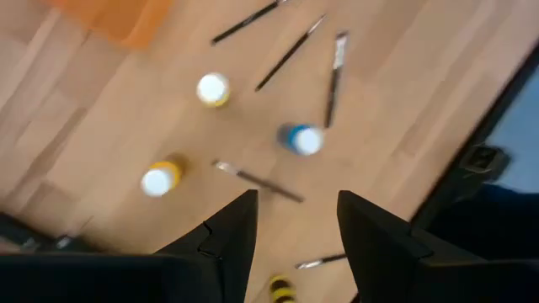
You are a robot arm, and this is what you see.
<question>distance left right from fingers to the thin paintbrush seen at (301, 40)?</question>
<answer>Right: 2.9 centimeters.</answer>
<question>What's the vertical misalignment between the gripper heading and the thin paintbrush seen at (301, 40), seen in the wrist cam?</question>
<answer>Up: 7.4 centimeters.</answer>
